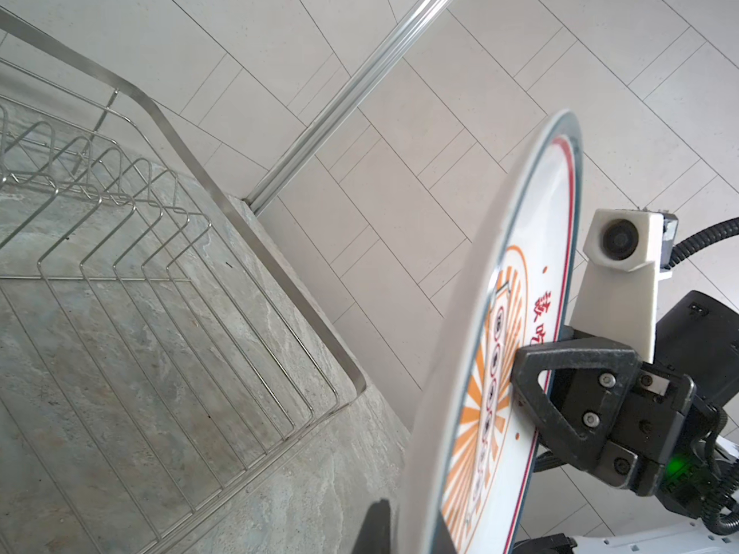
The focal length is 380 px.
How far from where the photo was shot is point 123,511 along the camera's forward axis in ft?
0.827

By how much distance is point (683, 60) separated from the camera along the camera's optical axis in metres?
0.658

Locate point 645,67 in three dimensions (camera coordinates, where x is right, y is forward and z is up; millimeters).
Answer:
(499, 677, 349)

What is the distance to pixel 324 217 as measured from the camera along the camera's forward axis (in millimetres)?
862

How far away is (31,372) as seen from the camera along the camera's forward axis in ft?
0.896

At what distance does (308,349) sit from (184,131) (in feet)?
1.354

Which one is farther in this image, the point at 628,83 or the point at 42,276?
the point at 628,83

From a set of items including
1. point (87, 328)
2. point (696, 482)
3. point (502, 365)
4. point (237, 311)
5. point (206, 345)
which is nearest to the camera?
point (502, 365)

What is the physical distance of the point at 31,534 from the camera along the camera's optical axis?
0.211 metres

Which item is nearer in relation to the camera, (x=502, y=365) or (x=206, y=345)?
(x=502, y=365)

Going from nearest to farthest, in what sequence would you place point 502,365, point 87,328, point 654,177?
1. point 502,365
2. point 87,328
3. point 654,177

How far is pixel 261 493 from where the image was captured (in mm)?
339

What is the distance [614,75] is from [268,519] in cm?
84.4

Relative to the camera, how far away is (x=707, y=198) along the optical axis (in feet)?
2.061

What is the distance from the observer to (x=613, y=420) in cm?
20.3

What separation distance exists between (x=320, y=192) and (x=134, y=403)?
2.036 feet

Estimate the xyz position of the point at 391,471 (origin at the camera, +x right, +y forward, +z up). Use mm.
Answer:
(33, 532, -262)

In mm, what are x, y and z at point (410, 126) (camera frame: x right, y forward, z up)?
(88, 813, 289)

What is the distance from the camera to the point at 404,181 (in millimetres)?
808

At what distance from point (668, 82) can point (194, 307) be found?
0.838 meters

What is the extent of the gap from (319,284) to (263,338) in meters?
0.338

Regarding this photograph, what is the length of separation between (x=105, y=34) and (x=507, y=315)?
1.997ft

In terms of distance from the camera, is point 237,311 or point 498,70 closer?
point 237,311
